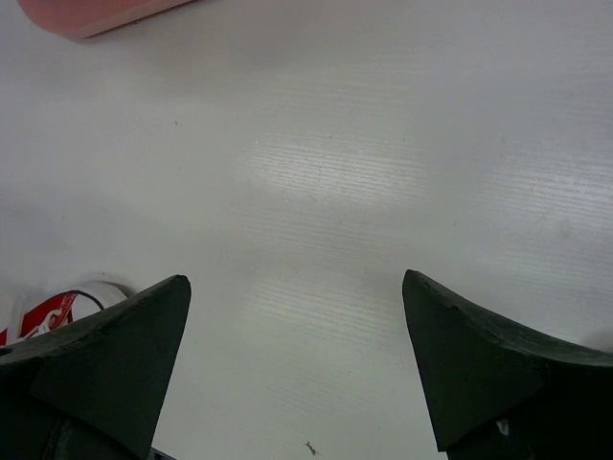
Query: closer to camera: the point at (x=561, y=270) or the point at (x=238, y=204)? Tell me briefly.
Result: The nearer one is the point at (x=561, y=270).
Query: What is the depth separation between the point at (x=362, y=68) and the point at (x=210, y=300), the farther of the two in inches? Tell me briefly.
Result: 2.5 inches behind.
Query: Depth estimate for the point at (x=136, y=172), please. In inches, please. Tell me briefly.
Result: The camera is 15.1 inches from the point at (x=136, y=172).
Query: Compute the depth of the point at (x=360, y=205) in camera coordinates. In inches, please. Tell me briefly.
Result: Somewhere near 11.9 inches.
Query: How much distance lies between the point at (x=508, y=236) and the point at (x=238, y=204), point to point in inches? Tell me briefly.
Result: Approximately 8.6 inches.
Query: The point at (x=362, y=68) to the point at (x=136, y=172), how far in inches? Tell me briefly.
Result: My estimate is 9.6 inches.
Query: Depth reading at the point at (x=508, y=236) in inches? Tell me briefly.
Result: I'd estimate 10.4 inches.
